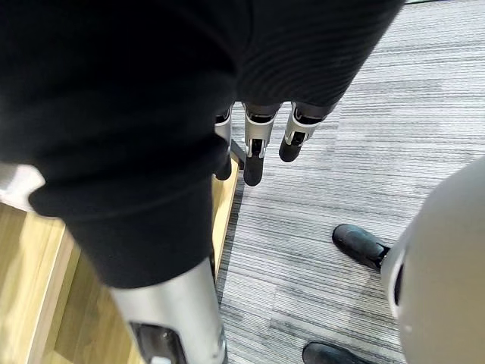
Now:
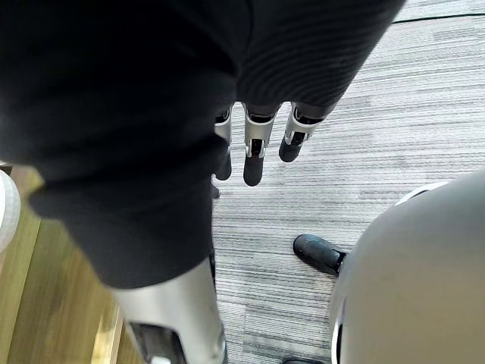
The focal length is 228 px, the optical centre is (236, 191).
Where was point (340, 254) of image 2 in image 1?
[384, 248]
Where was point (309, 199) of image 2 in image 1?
[356, 188]
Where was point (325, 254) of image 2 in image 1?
[367, 246]
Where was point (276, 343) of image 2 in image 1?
[304, 325]
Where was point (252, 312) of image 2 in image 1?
[282, 292]
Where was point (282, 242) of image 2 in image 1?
[321, 229]
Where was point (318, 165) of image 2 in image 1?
[371, 152]
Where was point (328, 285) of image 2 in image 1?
[365, 278]
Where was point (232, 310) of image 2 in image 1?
[262, 287]
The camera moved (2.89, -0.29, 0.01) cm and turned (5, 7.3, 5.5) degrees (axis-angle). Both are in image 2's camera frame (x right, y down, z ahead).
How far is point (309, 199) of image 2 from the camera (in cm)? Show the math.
In image 1: (356, 188)
Lens distortion: small
With the camera's turn undone = (356, 188) rotated by (-5, -7.3, -5.5) degrees = (321, 198)
Disparity in x = 321 - 309 = 12 px
Pixels from centre = 321 - 236 = 85 px
Depth = (focal length · move right - pixels from centre · move ahead) / disparity = (228 · 2.89 - 85 · 0.01) / 12 = (658.92 - 0.85) / 12 = 658.07 / 12 = 54.8 cm
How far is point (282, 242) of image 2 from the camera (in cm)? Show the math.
In image 1: (321, 229)
Lens distortion: small
With the camera's turn undone = (321, 229) rotated by (-5, -7.3, -5.5) degrees = (294, 241)
Disparity in x = 294 - 282 = 12 px
Pixels from centre = 294 - 236 = 58 px
Depth = (focal length · move right - pixels from centre · move ahead) / disparity = (228 · 2.89 - 58 · 0.01) / 12 = (658.92 - 0.58) / 12 = 658.34 / 12 = 54.9 cm
